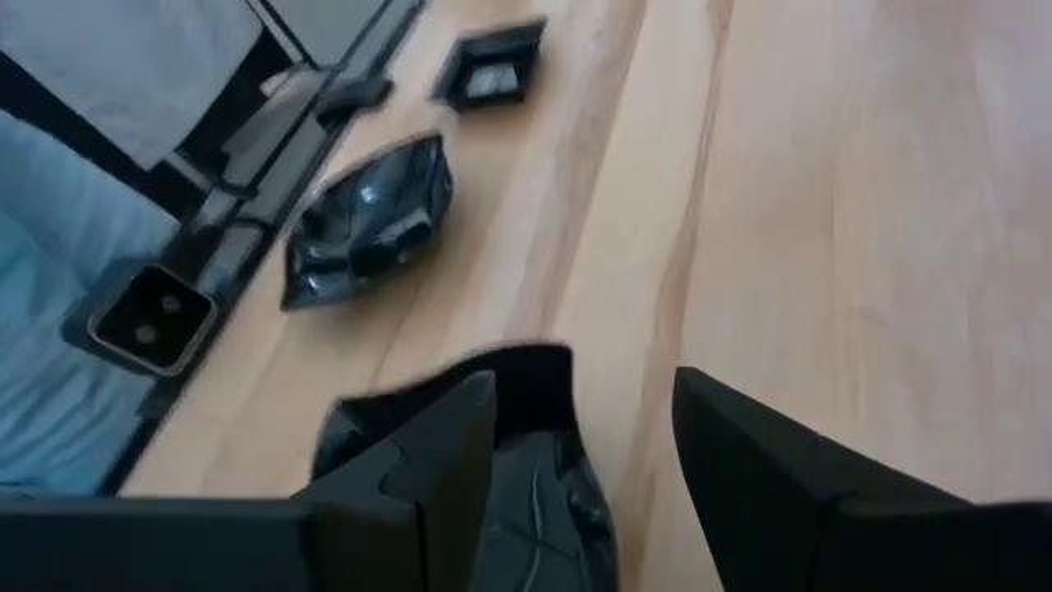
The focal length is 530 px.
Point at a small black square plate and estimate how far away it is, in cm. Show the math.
Position in the image: (490, 64)
Edge pixels: (437, 81), (538, 58)
Size in pixels = √((538 - 437)² + (81 - 58)²) = 104 px
Physical size ≈ 6.3 cm
Distance from the camera = focal length · physical size / size in pixels = 530 · 6.3 / 104 = 32.1 cm
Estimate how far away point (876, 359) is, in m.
0.158
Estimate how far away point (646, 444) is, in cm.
16.8
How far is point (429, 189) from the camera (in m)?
0.240
